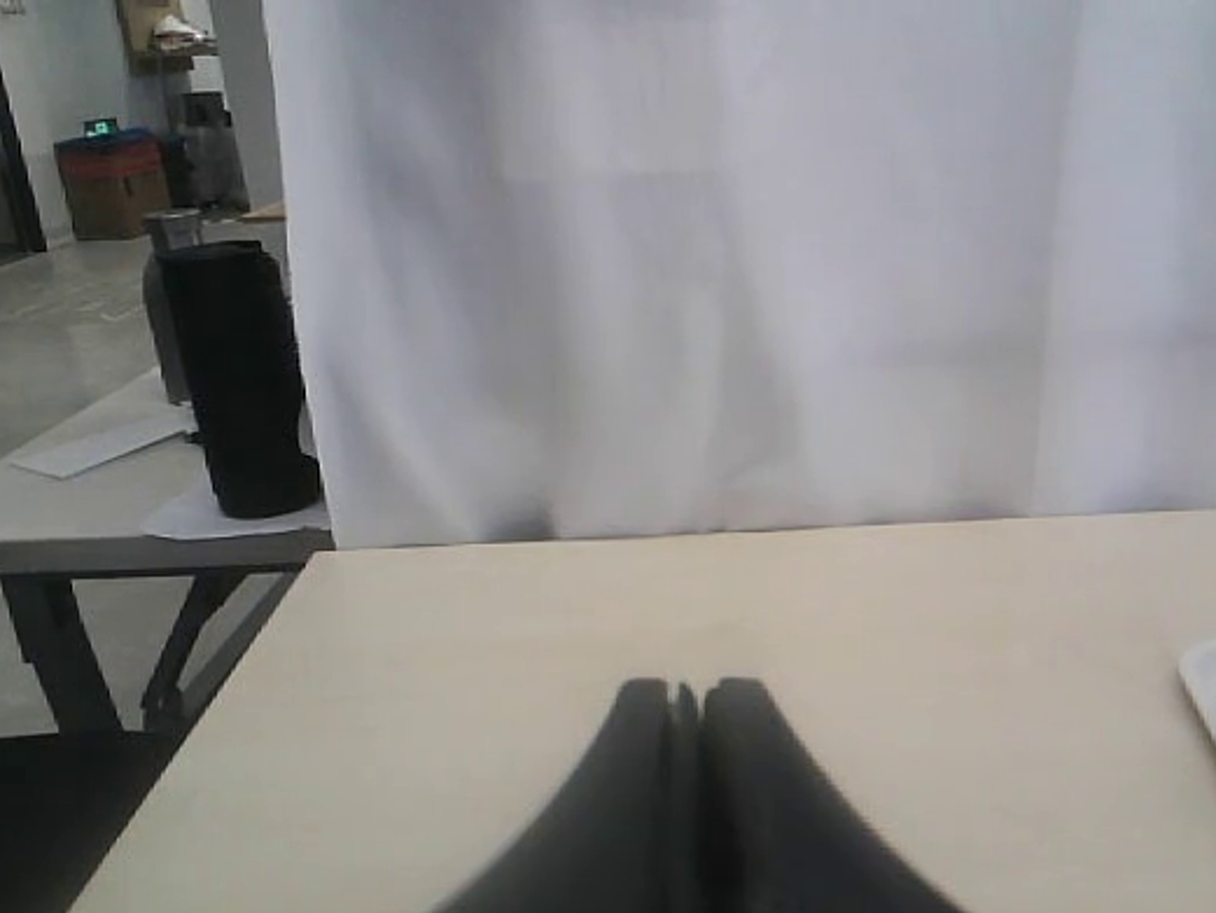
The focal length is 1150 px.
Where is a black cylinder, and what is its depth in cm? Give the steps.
Location: (232, 314)
Edges: (213, 244), (279, 512)
Apparent span = √((279 − 213)² + (512 − 244)²) = 276 px
True span ≈ 17.6 cm
Depth = focal length × true span ÷ apparent span = 1150 × 17.6 ÷ 276 = 73.3 cm
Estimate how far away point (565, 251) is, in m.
0.61
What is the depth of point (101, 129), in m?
4.48
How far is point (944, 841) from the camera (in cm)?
43.1
